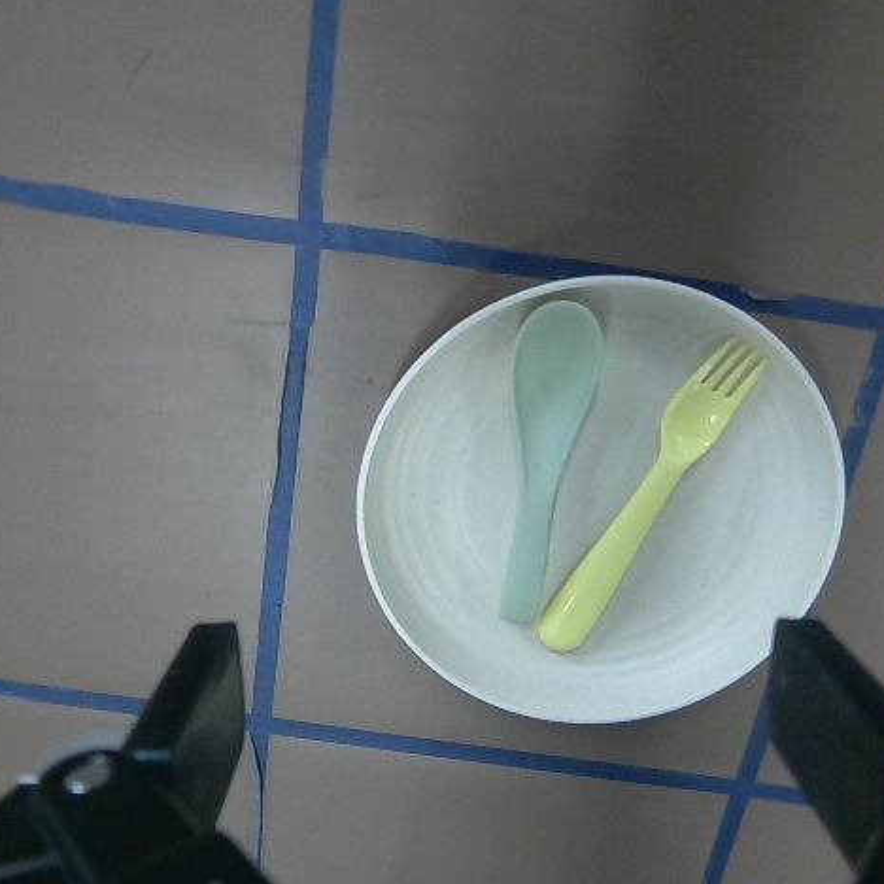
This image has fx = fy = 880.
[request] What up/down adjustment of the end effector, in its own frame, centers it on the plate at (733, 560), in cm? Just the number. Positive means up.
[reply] -6.7
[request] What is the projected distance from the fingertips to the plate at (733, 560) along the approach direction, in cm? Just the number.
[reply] 23.0
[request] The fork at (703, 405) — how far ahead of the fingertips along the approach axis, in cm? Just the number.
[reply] 21.2
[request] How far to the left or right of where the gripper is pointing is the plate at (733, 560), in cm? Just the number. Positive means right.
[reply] 11.5
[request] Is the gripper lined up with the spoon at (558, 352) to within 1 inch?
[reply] Nope.
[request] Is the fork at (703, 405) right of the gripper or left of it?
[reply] right
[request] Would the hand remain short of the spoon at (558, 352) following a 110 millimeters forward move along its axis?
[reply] Yep.
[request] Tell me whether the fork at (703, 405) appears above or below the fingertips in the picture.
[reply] Above.
